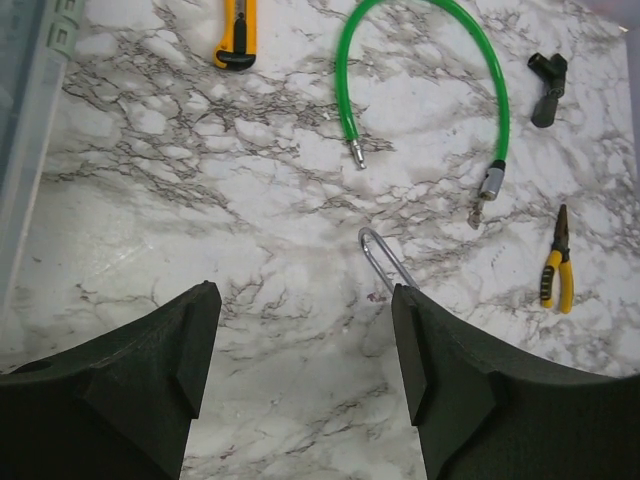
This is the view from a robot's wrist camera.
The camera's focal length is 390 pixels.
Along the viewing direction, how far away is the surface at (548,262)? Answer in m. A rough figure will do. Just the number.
0.56

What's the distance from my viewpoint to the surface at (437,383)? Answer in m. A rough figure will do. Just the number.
0.10

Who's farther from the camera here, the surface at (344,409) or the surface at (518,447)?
surface at (344,409)

